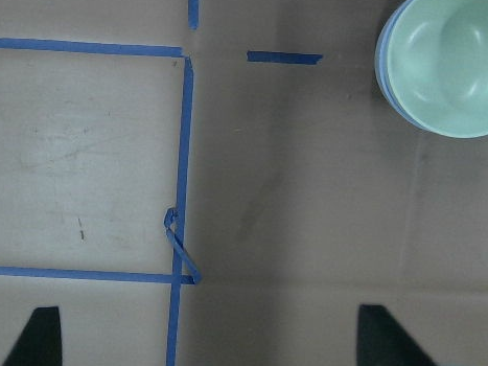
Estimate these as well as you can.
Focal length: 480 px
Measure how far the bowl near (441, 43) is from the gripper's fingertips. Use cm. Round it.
41

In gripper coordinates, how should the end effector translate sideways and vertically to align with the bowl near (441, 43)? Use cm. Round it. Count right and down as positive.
[24, -11]

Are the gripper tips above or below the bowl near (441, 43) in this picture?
below

